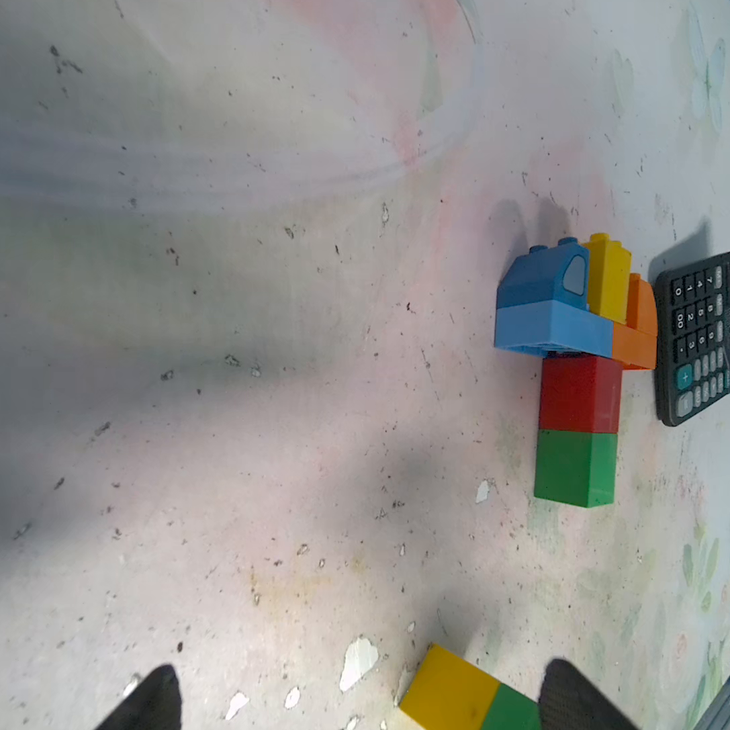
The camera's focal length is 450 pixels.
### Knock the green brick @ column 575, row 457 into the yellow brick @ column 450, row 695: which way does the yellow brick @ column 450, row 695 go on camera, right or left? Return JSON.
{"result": "left"}

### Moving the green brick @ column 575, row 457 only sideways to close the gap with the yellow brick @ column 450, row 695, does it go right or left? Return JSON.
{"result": "left"}

